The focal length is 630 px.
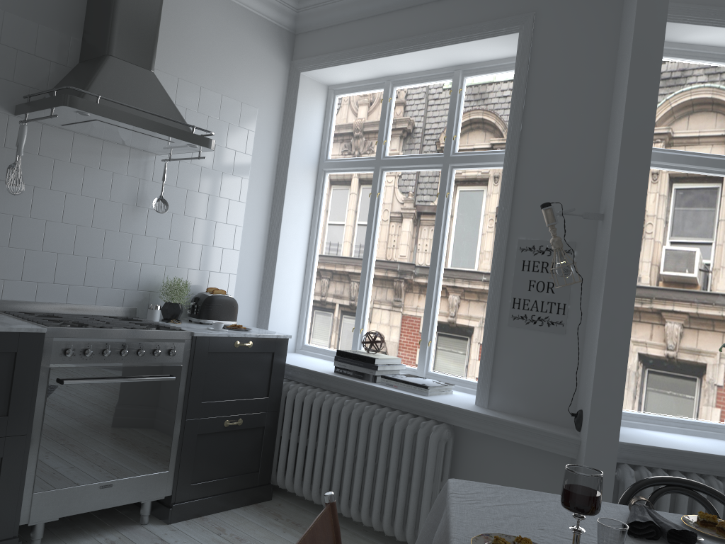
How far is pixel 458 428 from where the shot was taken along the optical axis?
3.41 metres

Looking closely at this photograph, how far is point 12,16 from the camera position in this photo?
10.4ft

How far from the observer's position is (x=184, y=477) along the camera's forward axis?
3423 millimetres

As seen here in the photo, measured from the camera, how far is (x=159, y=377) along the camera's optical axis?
3.23m

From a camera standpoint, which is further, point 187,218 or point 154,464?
point 187,218

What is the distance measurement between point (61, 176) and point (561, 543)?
10.1ft

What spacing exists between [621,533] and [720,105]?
278 centimetres

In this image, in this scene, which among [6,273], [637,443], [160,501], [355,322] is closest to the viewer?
[637,443]

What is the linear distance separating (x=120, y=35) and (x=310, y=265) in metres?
2.07

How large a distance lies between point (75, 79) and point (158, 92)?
0.41 meters

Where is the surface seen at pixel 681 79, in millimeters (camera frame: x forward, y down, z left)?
(3345, -1024, -1699)

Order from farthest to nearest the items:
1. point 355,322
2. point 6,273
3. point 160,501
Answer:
point 355,322, point 160,501, point 6,273

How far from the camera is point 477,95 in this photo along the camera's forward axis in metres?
3.96

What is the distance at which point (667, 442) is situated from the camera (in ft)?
9.77

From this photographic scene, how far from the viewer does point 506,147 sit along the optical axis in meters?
3.40

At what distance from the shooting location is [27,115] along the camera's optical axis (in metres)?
3.13

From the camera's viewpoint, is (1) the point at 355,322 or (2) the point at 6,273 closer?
(2) the point at 6,273

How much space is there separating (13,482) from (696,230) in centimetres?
353

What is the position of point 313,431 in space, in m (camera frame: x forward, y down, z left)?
(3.77, 0.96, 0.30)

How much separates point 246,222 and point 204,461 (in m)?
1.65

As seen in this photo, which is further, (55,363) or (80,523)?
(80,523)

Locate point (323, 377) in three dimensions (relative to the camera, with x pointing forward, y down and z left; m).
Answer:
(3.88, 0.65, 0.24)

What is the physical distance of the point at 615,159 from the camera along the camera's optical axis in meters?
2.80
